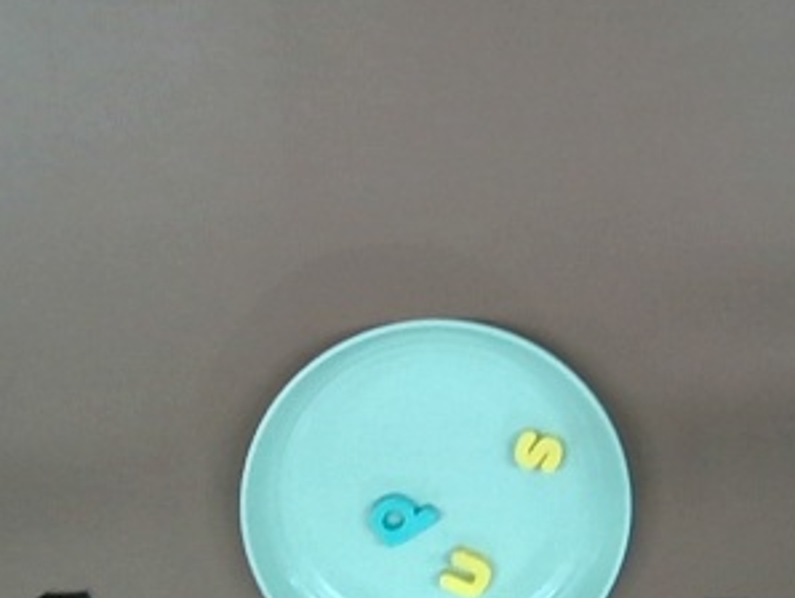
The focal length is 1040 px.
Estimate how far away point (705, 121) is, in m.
0.522
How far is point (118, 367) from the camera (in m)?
0.537
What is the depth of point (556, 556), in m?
0.545
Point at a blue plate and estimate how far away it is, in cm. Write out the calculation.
Position in the image: (401, 455)
Edge pixels: (241, 507), (630, 507)
Size in the image = 630 - 241 = 389 px
Physical size ≈ 19.8 cm
Depth = focal length × physical size / size in the image = 1040 × 19.8 / 389 = 52.9 cm
